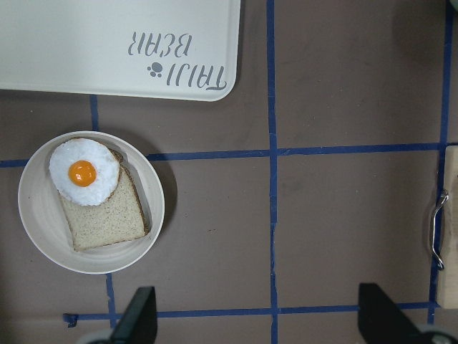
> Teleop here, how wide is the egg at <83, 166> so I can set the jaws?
approx. 92 millimeters
